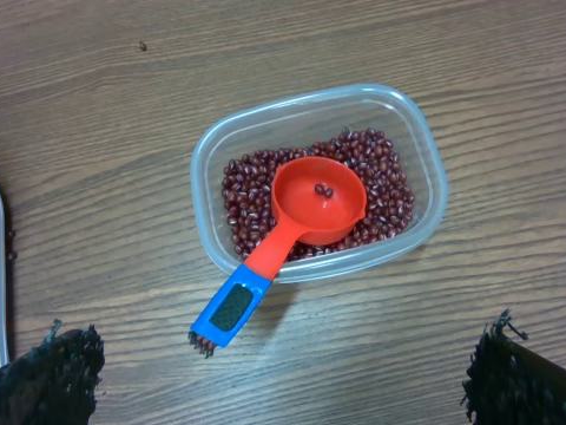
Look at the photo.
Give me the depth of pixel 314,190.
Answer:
About 28.5 cm.
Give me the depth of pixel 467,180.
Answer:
About 30.9 cm.
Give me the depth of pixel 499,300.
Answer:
About 28.2 cm.
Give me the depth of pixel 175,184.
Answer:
About 33.3 cm.
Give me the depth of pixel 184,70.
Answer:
About 36.4 cm.
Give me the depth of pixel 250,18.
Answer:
About 37.3 cm.
